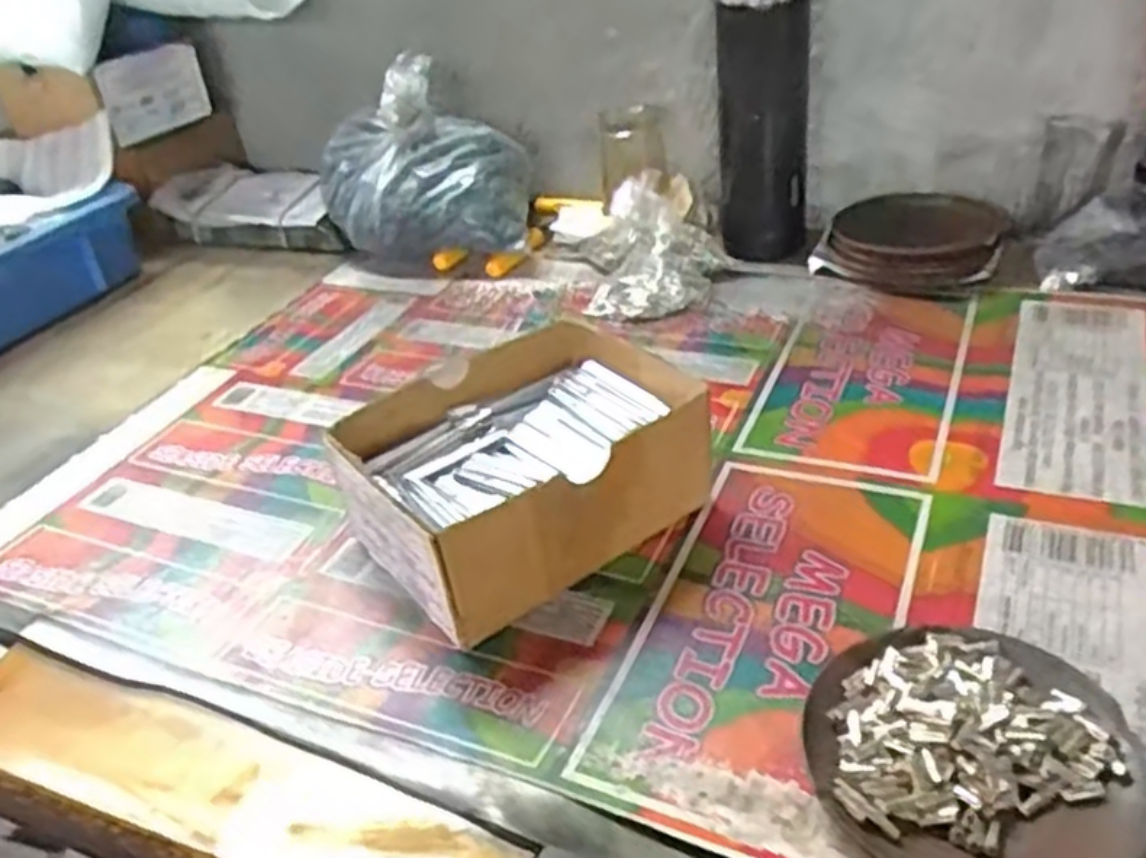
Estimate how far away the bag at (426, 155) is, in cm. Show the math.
Edges: (321, 162), (532, 162)
Physical span: about 17.3 cm
Span in pixels = 532 - 321 = 211 px
Focal length: about 940 px
Distance from the camera = focal length * physical span / span in pixels = 940 * 17.3 / 211 = 77.1 cm
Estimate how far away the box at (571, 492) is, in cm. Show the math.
Edges: (373, 559), (682, 370)
Physical span: about 18.6 cm
Span in pixels = sqrt((682 - 373)^2 + (559 - 370)^2) = 362 px
Distance from the camera = focal length * physical span / span in pixels = 940 * 18.6 / 362 = 48.3 cm
